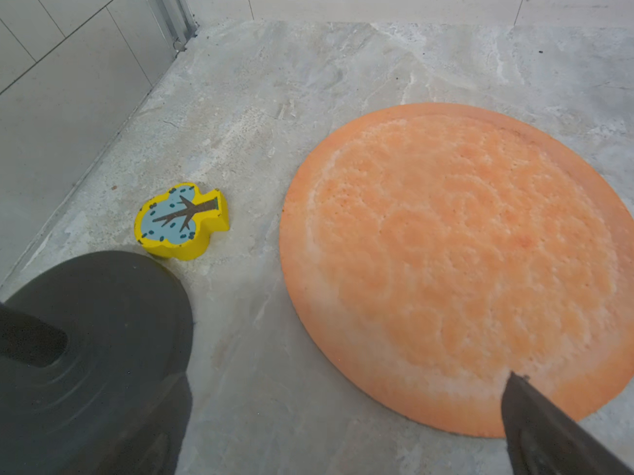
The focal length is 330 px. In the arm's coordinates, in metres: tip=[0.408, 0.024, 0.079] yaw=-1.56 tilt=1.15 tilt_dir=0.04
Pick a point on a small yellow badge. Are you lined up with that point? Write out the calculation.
Small yellow badge: at (179, 223)
Where the gripper would land, going straight down: (357, 415)
Gap right in the image ≈ -0.105 m
Gap up in the image ≈ 0.090 m
Image right, in the arm's axes = (cos(yaw), sin(yaw)) = (cos(-1.56), sin(-1.56)) = (0.011, -1.000)
Image up, in the arm's axes = (-sin(yaw), cos(yaw)) = (1.000, 0.011)
Move = gap right * image right + gap up * image up = -0.105 * (0.011, -1.000) + 0.090 * (1.000, 0.011) = (0.089, 0.106) m
Goal = tip + move = (0.408, 0.024) + (0.089, 0.106) = (0.497, 0.130) m
Length of the move = sqrt(0.089^2 + 0.106^2) = 0.138 m
Lined up (within 0.02 m)? 0.138 >= 0.02, so no
